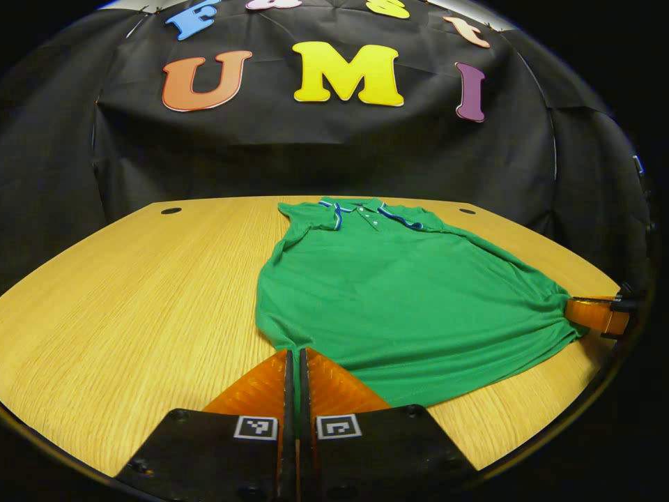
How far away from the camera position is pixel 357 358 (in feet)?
0.503

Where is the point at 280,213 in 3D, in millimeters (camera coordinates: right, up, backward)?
(-114, 92, -463)

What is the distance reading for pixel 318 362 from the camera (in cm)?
12.4

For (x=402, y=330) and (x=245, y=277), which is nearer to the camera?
(x=402, y=330)

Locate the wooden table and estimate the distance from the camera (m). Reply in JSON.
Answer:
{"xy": [127, 293], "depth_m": 0.169}

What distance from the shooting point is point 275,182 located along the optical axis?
63.6cm

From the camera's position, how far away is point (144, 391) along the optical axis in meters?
0.086

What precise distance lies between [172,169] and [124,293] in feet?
1.940

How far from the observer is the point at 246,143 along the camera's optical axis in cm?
55.8

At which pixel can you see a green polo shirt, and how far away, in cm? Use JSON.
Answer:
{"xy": [405, 300], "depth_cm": 22.8}

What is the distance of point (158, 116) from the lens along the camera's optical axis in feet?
1.400

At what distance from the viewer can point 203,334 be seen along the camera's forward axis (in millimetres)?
156

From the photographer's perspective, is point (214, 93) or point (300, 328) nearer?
point (300, 328)

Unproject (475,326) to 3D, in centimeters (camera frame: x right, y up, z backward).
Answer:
(15.1, -8.5, -18.7)

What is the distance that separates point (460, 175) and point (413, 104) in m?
0.321

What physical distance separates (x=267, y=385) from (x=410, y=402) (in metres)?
0.100

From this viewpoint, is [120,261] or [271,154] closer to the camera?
[120,261]

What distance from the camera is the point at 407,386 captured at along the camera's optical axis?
0.131 meters

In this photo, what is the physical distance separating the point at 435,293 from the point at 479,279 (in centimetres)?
9.2
